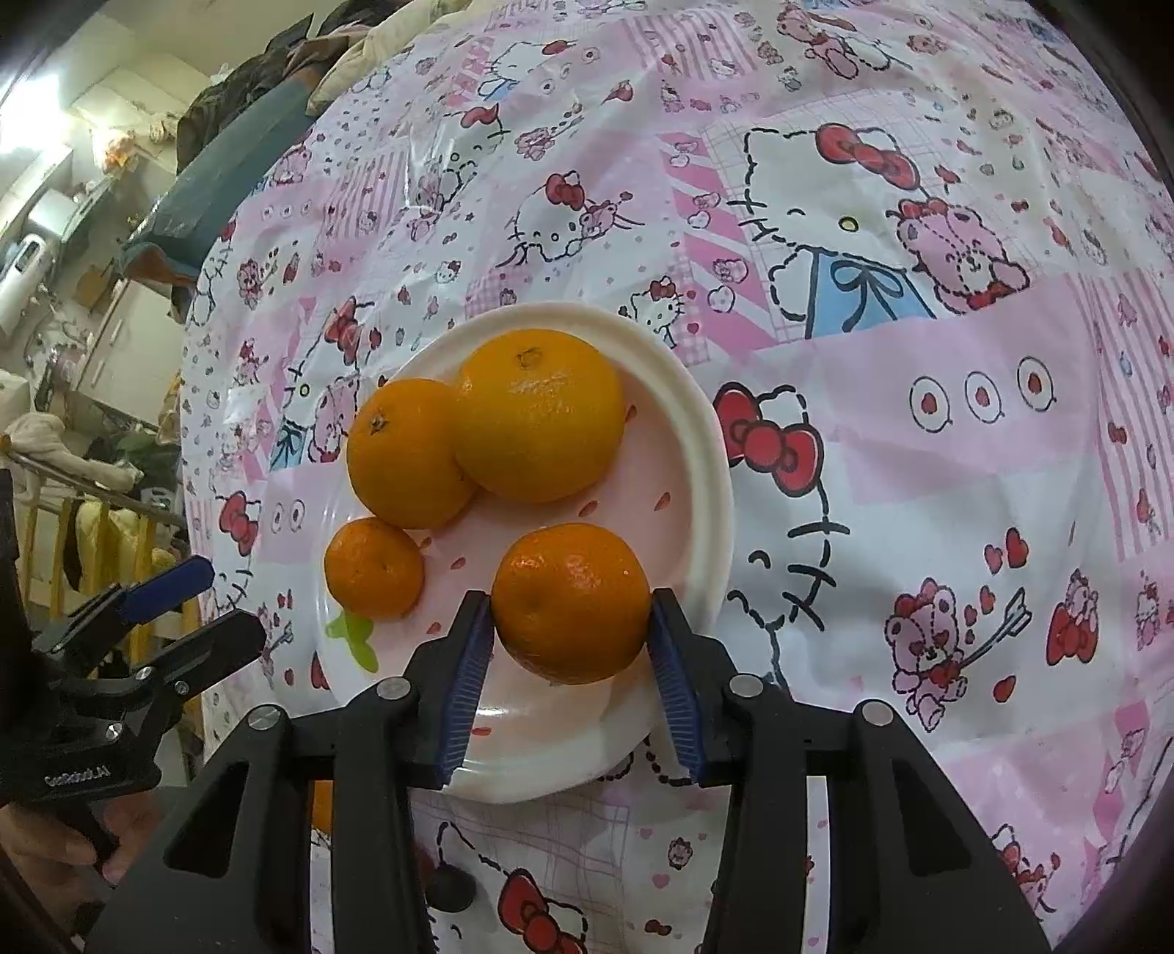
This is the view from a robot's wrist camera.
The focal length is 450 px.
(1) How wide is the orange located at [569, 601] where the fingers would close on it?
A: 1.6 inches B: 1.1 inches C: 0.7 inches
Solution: A
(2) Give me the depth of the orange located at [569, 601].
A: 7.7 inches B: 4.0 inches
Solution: B
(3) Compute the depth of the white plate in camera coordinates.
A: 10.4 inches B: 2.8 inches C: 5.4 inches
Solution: C
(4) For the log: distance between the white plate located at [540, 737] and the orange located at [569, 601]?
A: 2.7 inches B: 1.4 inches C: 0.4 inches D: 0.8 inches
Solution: A
